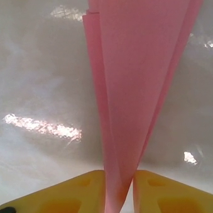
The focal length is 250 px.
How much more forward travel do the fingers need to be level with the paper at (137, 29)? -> The paper at (137, 29): 2.0 cm.
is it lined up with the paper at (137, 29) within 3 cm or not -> No.
